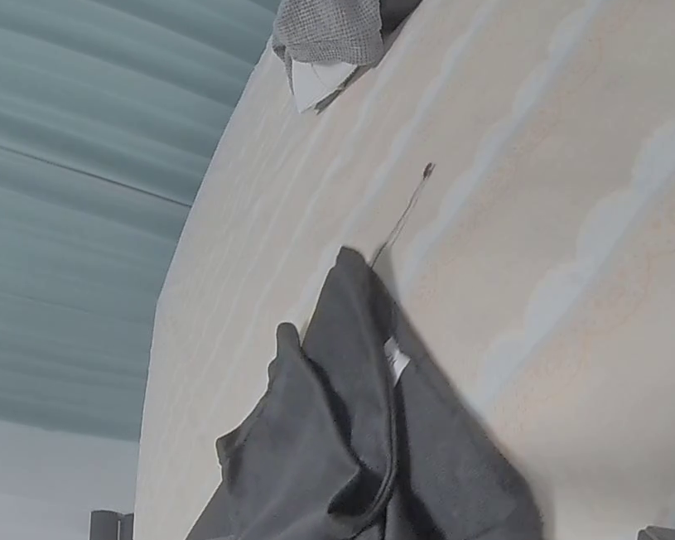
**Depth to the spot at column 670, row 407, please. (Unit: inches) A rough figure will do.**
about 3 in

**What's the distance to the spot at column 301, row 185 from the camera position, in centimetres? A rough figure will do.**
about 39 cm

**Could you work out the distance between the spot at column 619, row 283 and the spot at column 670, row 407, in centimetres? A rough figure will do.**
about 4 cm

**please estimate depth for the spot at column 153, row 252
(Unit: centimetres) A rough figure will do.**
about 184 cm

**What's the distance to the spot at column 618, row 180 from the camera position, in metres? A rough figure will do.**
about 0.11 m

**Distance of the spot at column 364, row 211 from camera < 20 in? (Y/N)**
Y

